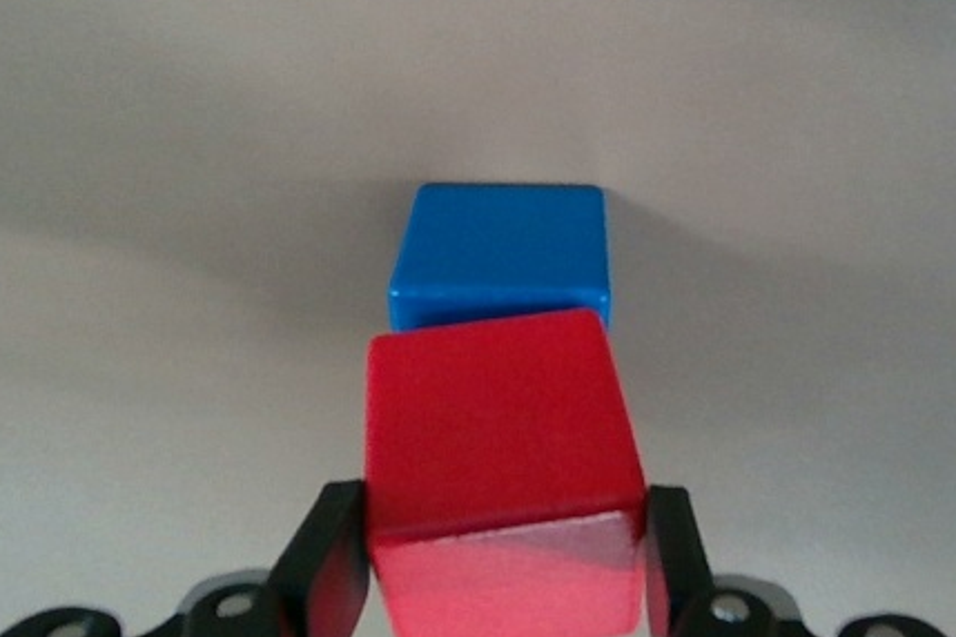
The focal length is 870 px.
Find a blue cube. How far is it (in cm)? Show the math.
Location: (502, 252)
Opposite edges: (398, 257), (607, 250)
Apparent span = sqrt((607 - 398)^2 + (257 - 250)^2) = 209 px
Physical span ≈ 4.9 cm
Depth = focal length * physical span / apparent span = 870 * 4.9 / 209 = 20.4 cm
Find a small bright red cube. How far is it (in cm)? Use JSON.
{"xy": [506, 486], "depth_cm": 15.0}
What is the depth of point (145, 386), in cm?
26.4
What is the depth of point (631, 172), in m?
0.225
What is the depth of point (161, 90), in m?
0.213
